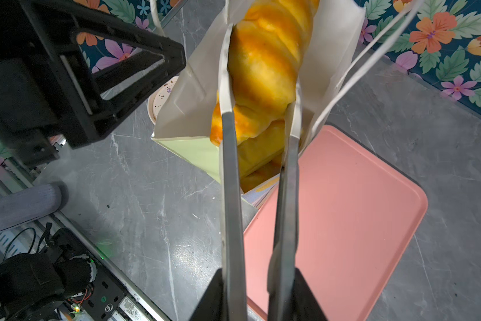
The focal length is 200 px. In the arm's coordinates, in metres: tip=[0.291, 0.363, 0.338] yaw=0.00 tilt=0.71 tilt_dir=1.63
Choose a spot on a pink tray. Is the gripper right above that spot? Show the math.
Pink tray: at (362, 205)
Spot straight below the gripper: (254, 278)
Error right in the image ~ 0.205 m
Error up in the image ~ 0.047 m
Image right, in the arm's axes = (cos(yaw), sin(yaw)) = (cos(0.00), sin(0.00)) = (1.000, 0.000)
Image up, in the arm's axes = (-sin(yaw), cos(yaw)) = (0.000, 1.000)
Move = error right * image right + error up * image up = 0.205 * (1.000, 0.000) + 0.047 * (0.000, 1.000) = (0.205, 0.047) m
Target = tip + move = (0.291, 0.363) + (0.205, 0.047) = (0.496, 0.410) m
Length of the move = sqrt(0.205**2 + 0.047**2) = 0.210 m
Lined up (within 0.02 m)? 0.210 >= 0.02, so no
